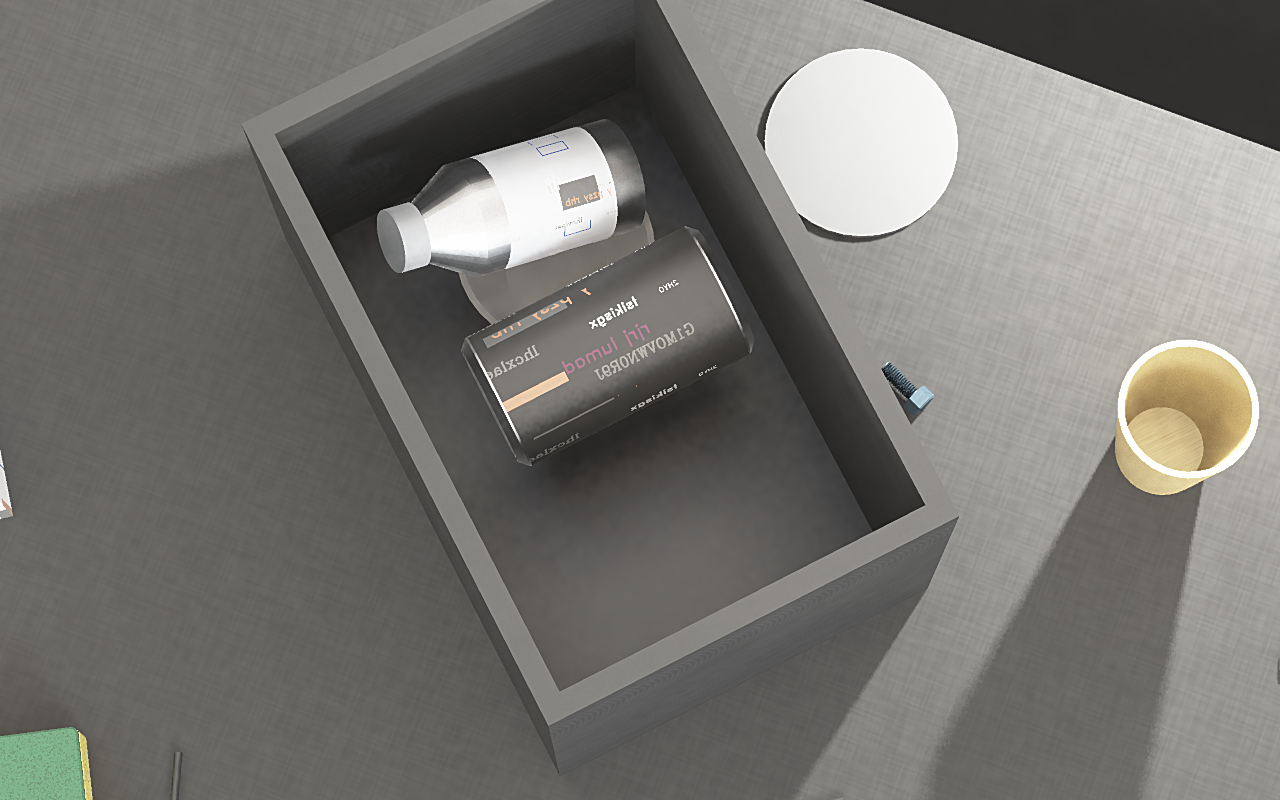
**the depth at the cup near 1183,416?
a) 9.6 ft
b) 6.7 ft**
b) 6.7 ft

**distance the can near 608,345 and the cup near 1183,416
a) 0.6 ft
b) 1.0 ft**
b) 1.0 ft

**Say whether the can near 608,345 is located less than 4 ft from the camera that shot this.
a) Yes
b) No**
b) No

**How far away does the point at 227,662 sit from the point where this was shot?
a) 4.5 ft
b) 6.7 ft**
b) 6.7 ft

